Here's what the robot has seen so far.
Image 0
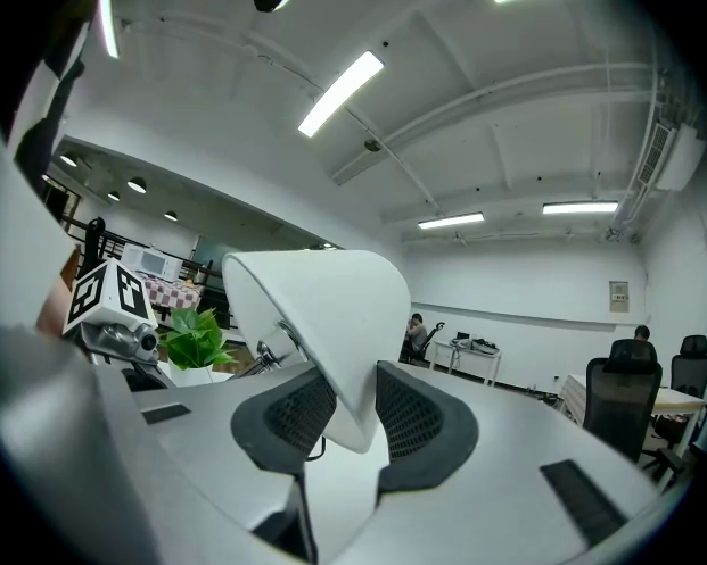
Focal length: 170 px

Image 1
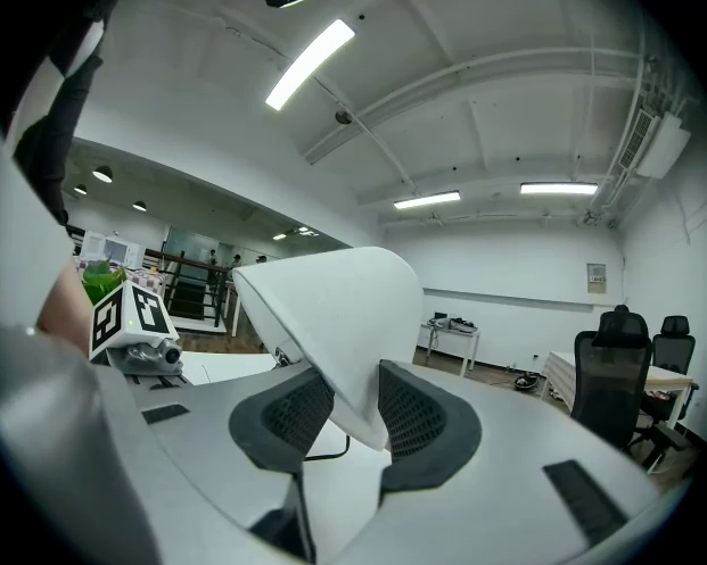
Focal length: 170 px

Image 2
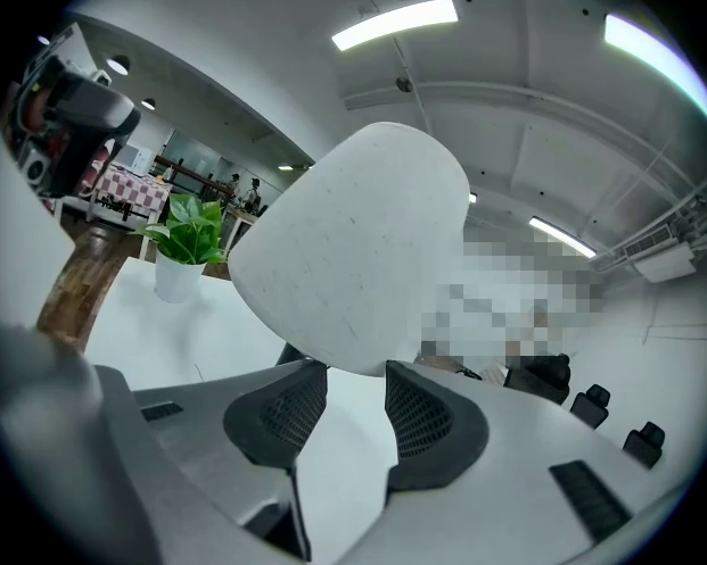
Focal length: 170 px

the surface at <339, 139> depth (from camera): 272cm.
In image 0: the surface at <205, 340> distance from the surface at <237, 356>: 224cm.
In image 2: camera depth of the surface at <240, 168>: 491cm.
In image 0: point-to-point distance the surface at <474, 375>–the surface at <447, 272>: 248cm.
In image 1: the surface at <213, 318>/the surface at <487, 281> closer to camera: The surface at <213, 318>.
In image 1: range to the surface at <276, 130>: 234cm.
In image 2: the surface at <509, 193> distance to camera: 209cm.
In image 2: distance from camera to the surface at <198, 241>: 26cm.
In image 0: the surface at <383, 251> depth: 440cm.
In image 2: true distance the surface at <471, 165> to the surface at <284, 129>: 322cm.
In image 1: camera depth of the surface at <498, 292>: 286cm.
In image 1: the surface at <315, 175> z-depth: 317cm.
